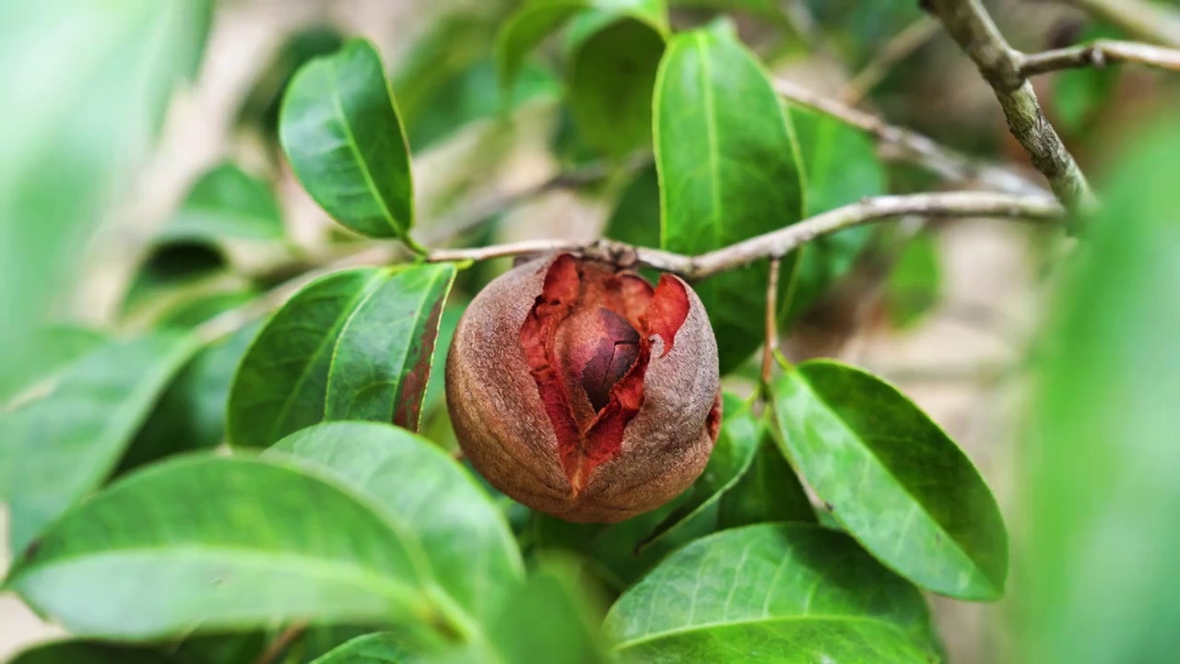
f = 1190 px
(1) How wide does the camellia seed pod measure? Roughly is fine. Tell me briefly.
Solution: Around 40mm, I'd say.
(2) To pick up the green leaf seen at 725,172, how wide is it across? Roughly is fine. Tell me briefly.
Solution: roughly 25mm
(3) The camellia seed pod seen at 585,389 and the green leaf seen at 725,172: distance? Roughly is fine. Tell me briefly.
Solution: Around 57mm, point to point.
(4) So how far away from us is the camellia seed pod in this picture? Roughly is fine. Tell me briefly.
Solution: It's roughly 175mm from the lens.
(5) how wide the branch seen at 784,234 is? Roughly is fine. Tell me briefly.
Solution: Looks like 4mm.
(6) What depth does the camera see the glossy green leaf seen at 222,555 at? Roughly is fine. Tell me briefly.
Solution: Depth: 138mm.
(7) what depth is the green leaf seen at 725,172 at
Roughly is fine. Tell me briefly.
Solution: Somewhere near 212mm.
